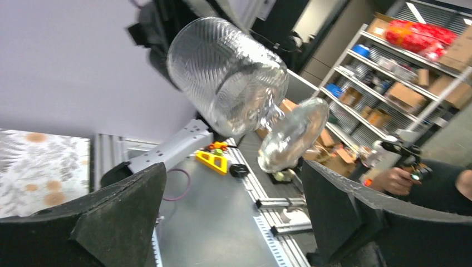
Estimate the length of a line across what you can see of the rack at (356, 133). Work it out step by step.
True size ≈ 164.2 cm
Opposite edges: (339, 57), (432, 123)
Apparent size = √((432 - 339)² + (123 - 57)²) = 114 px
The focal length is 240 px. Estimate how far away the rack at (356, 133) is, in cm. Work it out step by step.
Distance from the camera = focal length · true size / apparent size = 240 · 164.2 / 114 = 345.7 cm
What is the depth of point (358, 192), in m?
0.090
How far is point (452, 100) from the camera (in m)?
2.820
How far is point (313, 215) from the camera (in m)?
0.126
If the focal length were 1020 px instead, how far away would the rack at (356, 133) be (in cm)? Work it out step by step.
Distance from the camera = focal length · true size / apparent size = 1020 · 164.2 / 114 = 1469.2 cm
